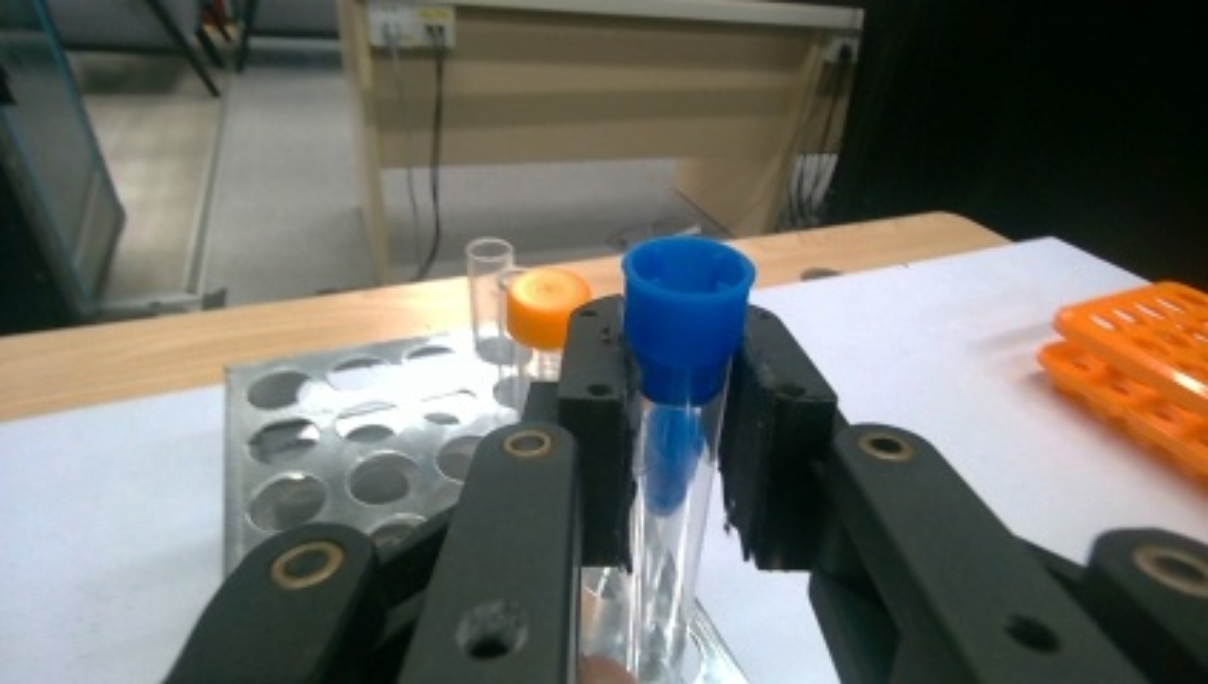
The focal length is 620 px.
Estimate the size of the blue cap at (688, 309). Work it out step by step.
Real size ≈ 2.6 cm
Opposite edges: (688, 237), (688, 403)
Size in the image = 403 - 237 = 166 px
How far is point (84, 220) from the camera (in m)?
1.369
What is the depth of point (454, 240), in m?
1.876
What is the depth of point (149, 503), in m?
0.239
